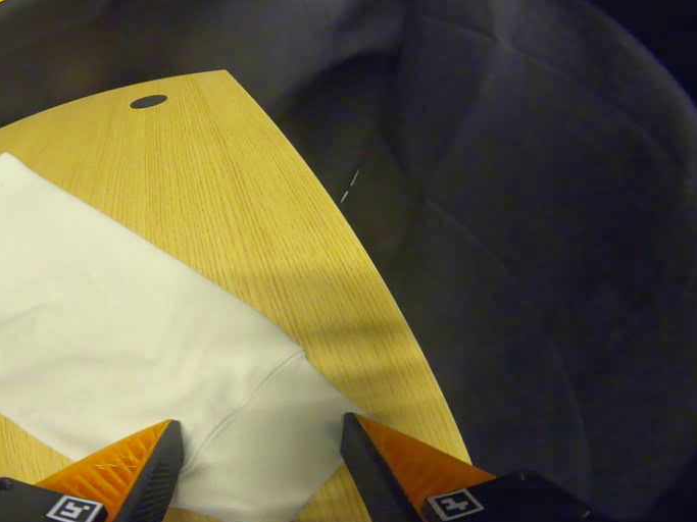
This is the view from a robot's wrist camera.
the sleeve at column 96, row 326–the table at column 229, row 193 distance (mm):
146
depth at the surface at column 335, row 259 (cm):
20
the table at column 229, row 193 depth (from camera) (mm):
232
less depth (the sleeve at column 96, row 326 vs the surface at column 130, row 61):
sleeve at column 96, row 326
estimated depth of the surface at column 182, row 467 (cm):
10
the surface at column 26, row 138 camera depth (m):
0.28
